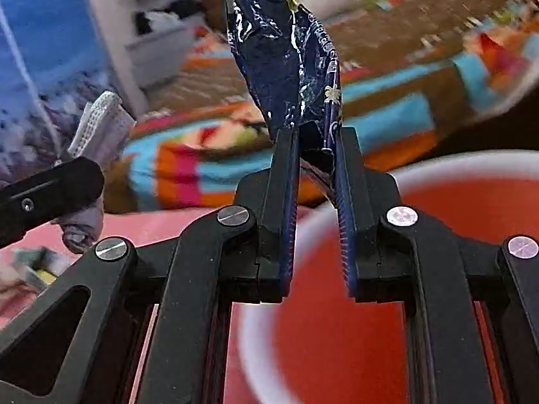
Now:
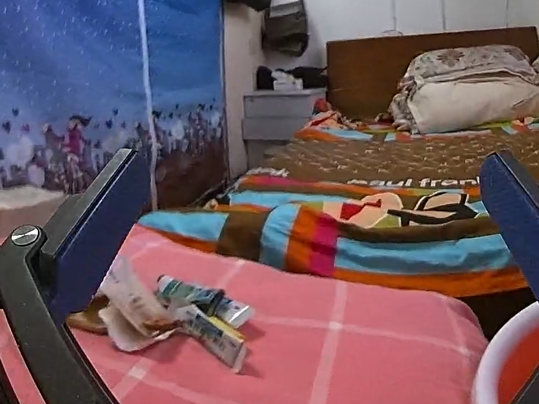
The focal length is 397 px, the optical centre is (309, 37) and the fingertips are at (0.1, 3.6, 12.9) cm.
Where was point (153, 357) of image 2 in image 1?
[6, 315]
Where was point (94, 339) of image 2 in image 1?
out of view
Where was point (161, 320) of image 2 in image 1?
[10, 284]
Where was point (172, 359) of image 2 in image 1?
[18, 314]
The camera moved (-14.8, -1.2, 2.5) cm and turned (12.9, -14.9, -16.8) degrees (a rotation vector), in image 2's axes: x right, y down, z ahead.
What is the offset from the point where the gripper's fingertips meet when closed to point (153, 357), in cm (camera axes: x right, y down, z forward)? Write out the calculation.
Same point in image 1: (6, 315)
Lens distortion: too large to triangulate
Estimated depth ≈ 17.1 cm
Right of the camera ≈ -9.7 cm
Down from the camera ≈ 20.0 cm
Offset = (right, down, depth) − fingertips = (-9.7, 20.0, 17.1) − (0.1, 3.6, 12.9) = (-9.8, 16.4, 4.2) cm
Is that point where the fingertips would close? no
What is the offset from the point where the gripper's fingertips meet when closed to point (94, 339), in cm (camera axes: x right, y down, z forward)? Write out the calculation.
Same point in image 1: out of view, so can't triangulate
Estimated depth ≈ 17.7 cm
Right of the camera ≈ -14.5 cm
Down from the camera ≈ 20.3 cm
Offset = (right, down, depth) − fingertips = (-14.5, 20.3, 17.7) − (0.1, 3.6, 12.9) = (-14.6, 16.7, 4.8) cm
Is that point where the fingertips would close? no
